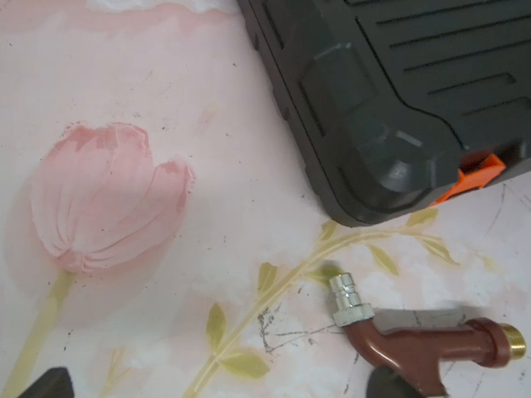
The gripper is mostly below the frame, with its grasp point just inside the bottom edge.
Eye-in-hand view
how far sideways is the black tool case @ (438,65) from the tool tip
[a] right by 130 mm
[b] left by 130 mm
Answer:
[a]
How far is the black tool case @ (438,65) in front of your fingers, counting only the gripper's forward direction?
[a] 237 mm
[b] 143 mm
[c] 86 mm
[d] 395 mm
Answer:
[b]
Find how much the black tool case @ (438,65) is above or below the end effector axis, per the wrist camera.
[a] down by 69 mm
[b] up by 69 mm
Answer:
[b]
